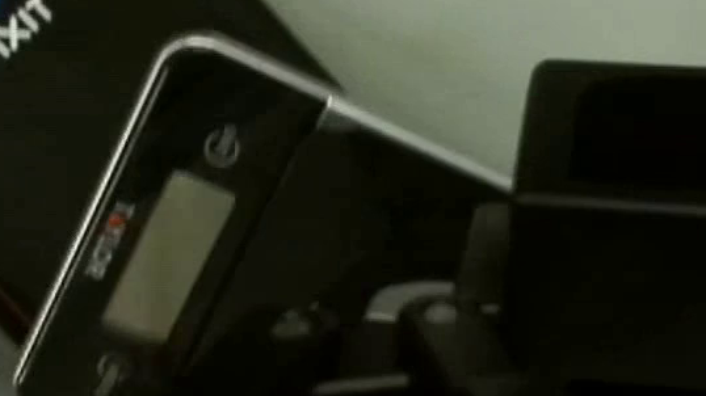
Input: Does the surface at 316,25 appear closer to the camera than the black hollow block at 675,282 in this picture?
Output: no
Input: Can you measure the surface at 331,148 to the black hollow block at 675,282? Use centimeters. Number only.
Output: 19
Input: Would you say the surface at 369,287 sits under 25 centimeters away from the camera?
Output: no
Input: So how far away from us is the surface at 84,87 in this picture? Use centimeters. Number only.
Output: 31
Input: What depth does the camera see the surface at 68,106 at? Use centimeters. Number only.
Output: 32
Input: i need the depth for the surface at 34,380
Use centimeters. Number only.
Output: 34
